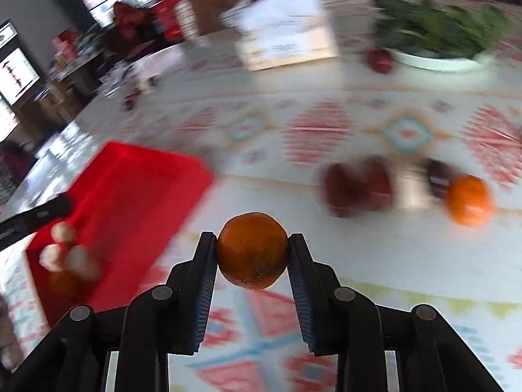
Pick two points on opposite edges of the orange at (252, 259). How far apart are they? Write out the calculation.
Actual span: about 3.5 cm
Endpoints: (252, 212), (252, 288)
Apparent span = 288 - 212 = 76 px
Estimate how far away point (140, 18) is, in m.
3.088
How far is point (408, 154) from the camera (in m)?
0.209
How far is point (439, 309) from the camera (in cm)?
12.2
